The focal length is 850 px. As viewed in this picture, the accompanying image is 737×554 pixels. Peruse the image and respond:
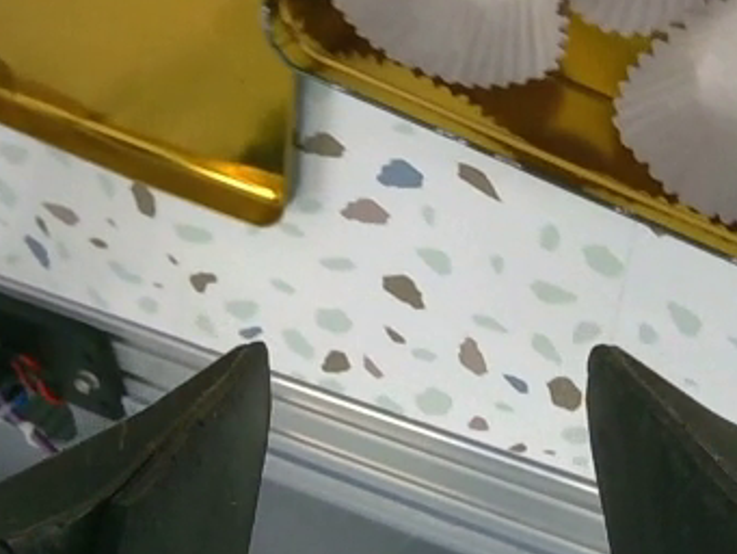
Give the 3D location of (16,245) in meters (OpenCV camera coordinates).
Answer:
(-0.186, -0.017, 0.466)

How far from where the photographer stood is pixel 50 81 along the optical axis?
1.201ft

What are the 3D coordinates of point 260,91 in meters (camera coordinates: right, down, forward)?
(-0.039, -0.067, 0.313)

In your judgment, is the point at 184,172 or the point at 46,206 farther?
the point at 46,206

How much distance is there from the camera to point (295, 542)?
0.526m

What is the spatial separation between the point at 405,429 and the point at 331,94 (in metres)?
0.176

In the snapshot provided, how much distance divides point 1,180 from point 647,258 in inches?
12.49

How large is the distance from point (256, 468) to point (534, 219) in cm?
17.9

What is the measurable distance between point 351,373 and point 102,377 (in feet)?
0.547

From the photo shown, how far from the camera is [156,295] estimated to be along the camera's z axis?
0.433m

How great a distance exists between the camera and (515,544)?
42.1cm

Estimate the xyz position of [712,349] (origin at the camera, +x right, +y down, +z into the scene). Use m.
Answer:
(0.122, 0.026, 0.294)

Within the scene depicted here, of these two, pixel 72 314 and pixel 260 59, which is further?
pixel 72 314

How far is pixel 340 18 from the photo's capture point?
0.242 metres

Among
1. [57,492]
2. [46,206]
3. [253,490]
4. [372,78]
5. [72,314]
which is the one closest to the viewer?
[57,492]

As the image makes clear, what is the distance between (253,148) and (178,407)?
23.1 cm

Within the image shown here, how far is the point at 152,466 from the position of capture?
9.3 centimetres

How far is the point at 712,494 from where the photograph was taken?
0.082 metres

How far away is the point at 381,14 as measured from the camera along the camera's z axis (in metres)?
0.236

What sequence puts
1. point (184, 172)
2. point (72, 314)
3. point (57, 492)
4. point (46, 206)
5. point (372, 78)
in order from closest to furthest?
point (57, 492), point (372, 78), point (184, 172), point (46, 206), point (72, 314)

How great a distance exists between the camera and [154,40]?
1.058ft

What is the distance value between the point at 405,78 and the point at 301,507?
1.037 ft
